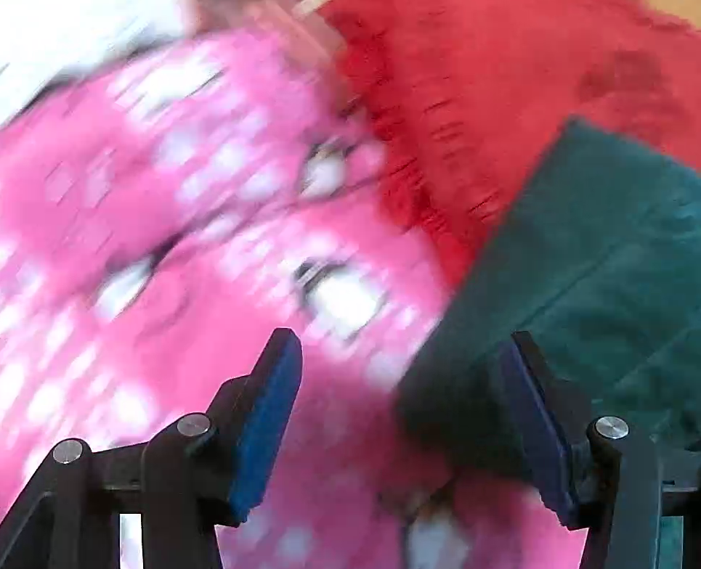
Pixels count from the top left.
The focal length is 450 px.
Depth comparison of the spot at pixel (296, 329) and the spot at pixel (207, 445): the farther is the spot at pixel (296, 329).
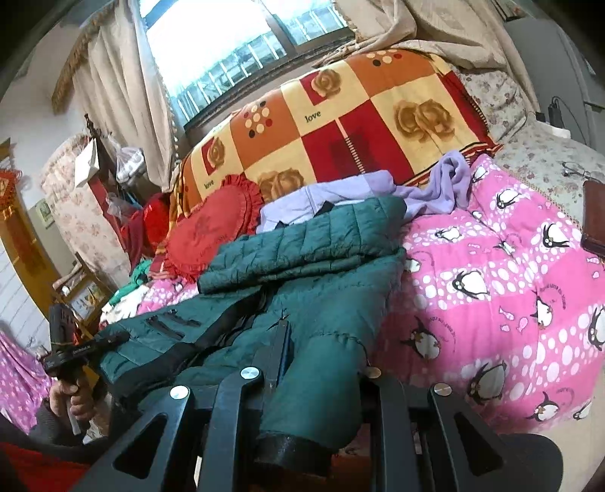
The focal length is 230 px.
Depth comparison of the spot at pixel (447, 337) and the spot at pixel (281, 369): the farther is the spot at pixel (447, 337).
